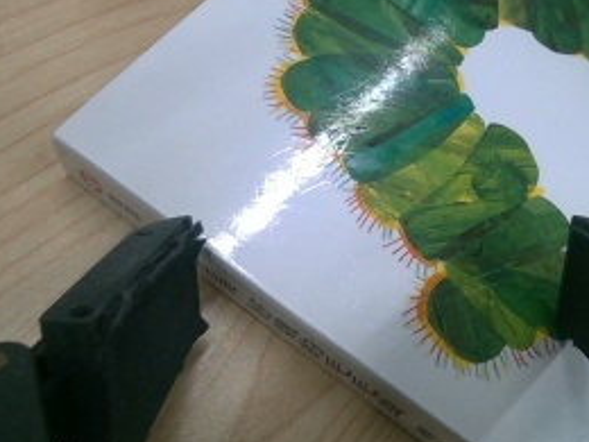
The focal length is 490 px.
Question: When you look at this photo, can you tell me which of the two, the book at pixel 381,82 or pixel 150,21, is positioned farther away from the camera that took it?
Answer: Pixel 150,21

Question: which is deeper pixel 109,268 or pixel 96,245
Answer: Pixel 96,245

Question: How far apart are the book at pixel 381,82 and pixel 311,19 in real space, point to point?
Answer: 2.4 cm

Question: Is pixel 311,19 less than 16 cm from the camera? Return a boolean.
Answer: True

Question: What depth would a depth sensor at the camera report for pixel 465,302?
Answer: 9.2 cm

Question: How far does pixel 436,347 lie from the point of view of this shot?
Answer: 8.8 cm

